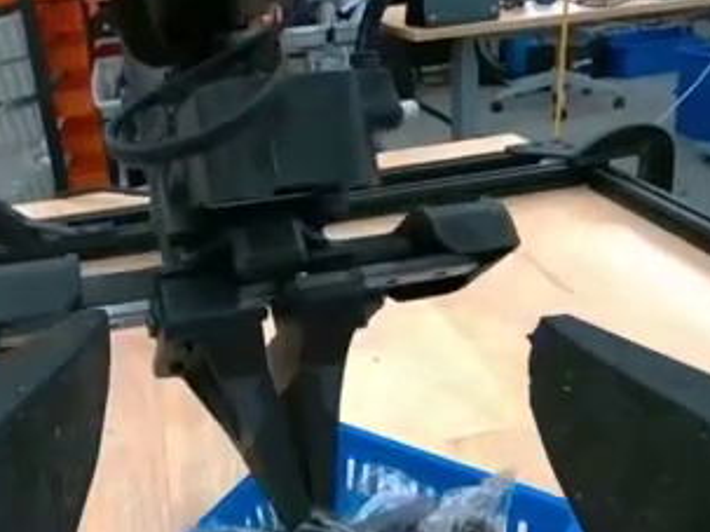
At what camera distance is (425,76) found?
3609 mm

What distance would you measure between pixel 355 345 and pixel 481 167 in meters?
0.326

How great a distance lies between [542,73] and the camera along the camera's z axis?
3.756 metres

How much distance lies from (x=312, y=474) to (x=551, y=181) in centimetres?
54.7

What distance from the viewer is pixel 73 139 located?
8.126 ft

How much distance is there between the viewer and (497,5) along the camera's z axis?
220.8 centimetres

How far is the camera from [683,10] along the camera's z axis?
96.09 inches

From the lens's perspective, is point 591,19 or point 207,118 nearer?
point 207,118

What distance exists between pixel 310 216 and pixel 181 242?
0.042 meters

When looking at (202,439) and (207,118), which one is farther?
(202,439)

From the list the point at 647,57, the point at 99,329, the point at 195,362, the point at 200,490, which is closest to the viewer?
the point at 99,329

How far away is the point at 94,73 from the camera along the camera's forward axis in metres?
2.318

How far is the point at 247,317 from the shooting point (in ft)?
0.770

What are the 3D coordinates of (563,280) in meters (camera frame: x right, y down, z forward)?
(0.144, 0.009, 0.566)

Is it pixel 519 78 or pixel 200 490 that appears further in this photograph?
pixel 519 78

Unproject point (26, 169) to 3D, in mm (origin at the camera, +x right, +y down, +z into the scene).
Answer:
(-1250, -363, 2726)

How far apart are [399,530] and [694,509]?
169 millimetres

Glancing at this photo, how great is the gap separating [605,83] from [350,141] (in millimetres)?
3862

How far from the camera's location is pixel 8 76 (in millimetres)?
2462

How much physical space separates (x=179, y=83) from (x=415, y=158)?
0.579m

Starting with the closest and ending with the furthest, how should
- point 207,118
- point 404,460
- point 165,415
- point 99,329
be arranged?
1. point 99,329
2. point 207,118
3. point 404,460
4. point 165,415

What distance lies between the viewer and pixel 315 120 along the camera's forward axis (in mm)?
205

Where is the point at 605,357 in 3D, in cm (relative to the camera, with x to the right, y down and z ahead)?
(2.8, 1.0, 9.3)
